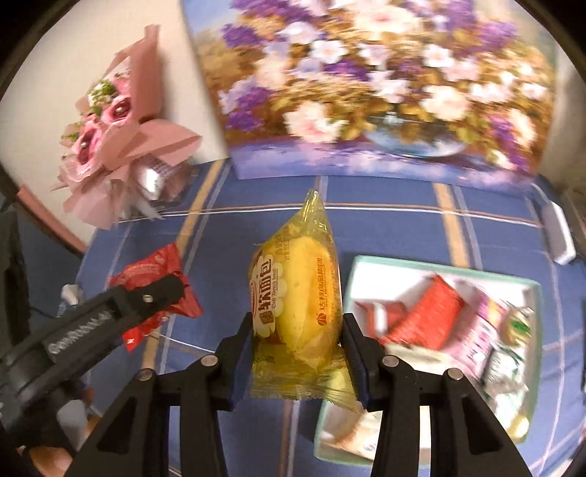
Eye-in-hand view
Q: Depth check: which is nearer the camera, the mint-rimmed snack tray at x=438, y=269 or point x=177, y=173?
A: the mint-rimmed snack tray at x=438, y=269
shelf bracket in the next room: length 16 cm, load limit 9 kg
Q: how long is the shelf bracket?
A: 16 cm
Q: Tell me the distance from the viewpoint to point x=204, y=334. No need to be exact. Spell it out.
A: twenty-eight centimetres
Q: What is the Euclidean distance between the yellow plastic-wrapped bread at x=296, y=294 and the mint-rimmed snack tray at x=438, y=269? No need to be exact. Spell it out.
A: twenty-two centimetres
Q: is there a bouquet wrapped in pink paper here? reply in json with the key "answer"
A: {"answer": "yes"}
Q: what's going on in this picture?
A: a black gripper is over a table with a dark blue striped cloth, where there's a yellow item in a clear wrapper, a tray of packaged snacks, a pink bouquet and a flower picture.
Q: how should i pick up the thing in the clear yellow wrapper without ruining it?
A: gently, without squeezing hard
